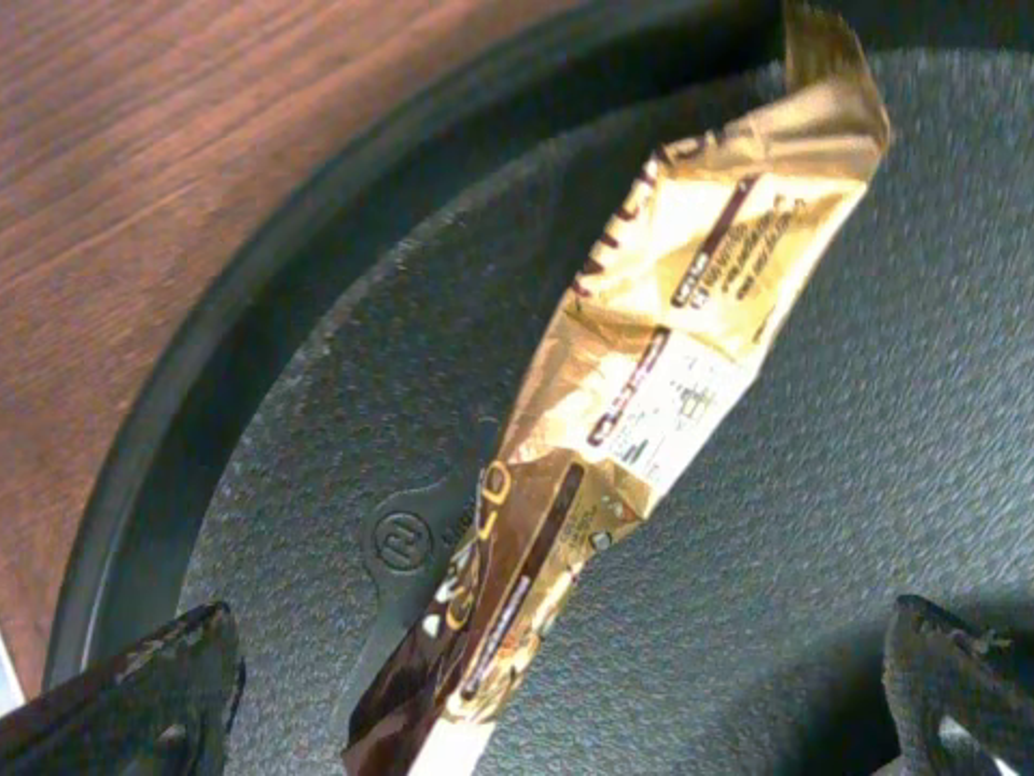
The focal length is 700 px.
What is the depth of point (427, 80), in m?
0.160
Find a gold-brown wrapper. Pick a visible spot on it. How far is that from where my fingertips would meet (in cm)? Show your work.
Where the fingertips would meet: pixel (561, 637), depth ≈ 9.5 cm
Gold-brown wrapper: pixel (675, 309), depth ≈ 13.9 cm
Forward = object depth - fingertip depth = 13.9 - 9.5 = 4.4 cm
Right of the fingertips ≈ 2.2 cm
Down from the fingertips ≈ -5.0 cm
Total distance = sqrt(forward^2 + right^2 + down^2) = sqrt(4.4^2 + 2.2^2 + (-5.0)^2) = 7.0 cm
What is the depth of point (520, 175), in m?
0.150
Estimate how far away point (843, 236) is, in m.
0.146
